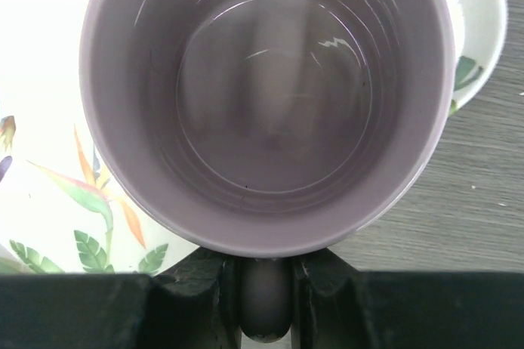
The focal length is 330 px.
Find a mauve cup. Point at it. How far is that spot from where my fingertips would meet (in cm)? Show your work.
Where the fingertips would meet: pixel (265, 221), depth ≈ 14.9 cm
Mauve cup: pixel (266, 100), depth ≈ 15.7 cm
Forward = object depth - fingertip depth = 15.7 - 14.9 = 0.8 cm
Right of the fingertips ≈ 0.0 cm
Down from the fingertips ≈ -5.7 cm
Total distance = sqrt(forward^2 + right^2 + down^2) = sqrt(0.8^2 + 0.0^2 + (-5.7)^2) = 5.8 cm
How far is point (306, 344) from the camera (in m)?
0.077
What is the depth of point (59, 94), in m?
0.172
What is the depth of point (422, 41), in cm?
8.7
